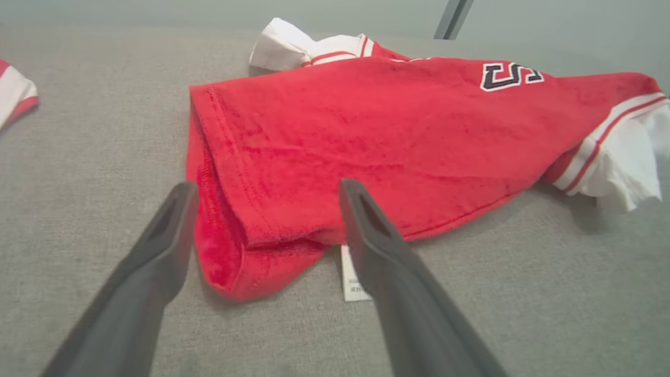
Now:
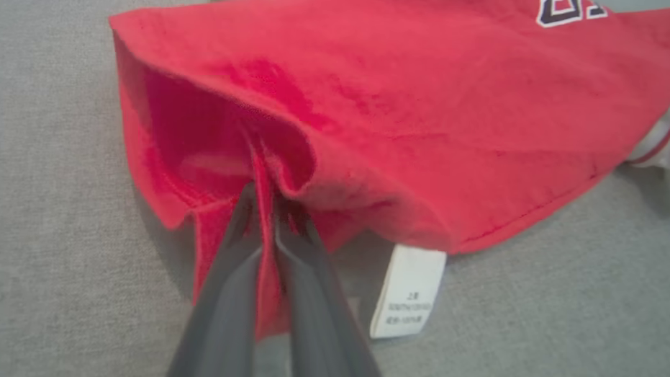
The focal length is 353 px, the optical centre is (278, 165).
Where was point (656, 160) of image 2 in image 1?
[579, 188]
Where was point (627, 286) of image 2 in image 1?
[545, 278]
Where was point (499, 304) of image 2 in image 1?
[438, 278]
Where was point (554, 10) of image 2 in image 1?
[495, 79]
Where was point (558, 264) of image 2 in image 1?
[489, 258]
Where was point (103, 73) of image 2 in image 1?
[177, 117]
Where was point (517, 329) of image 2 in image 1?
[450, 295]
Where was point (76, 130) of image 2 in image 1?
[162, 152]
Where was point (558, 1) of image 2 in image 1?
[498, 72]
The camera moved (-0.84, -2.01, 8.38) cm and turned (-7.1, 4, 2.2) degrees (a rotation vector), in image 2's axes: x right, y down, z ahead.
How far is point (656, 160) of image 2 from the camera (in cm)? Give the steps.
Match in image 1: (579, 188)
Lens distortion: too large to triangulate
Estimated depth ≈ 19.0 cm
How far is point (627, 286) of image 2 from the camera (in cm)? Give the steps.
Match in image 1: (545, 278)
Lens distortion: too large to triangulate
Estimated depth ≈ 16.5 cm
